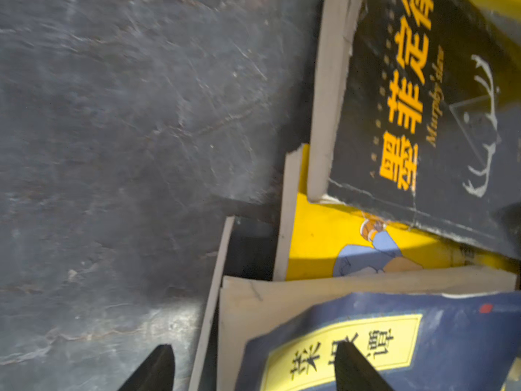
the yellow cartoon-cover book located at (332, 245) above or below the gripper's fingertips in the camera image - above
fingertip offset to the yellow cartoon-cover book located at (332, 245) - right: 5 cm, up: 2 cm and forward: 5 cm
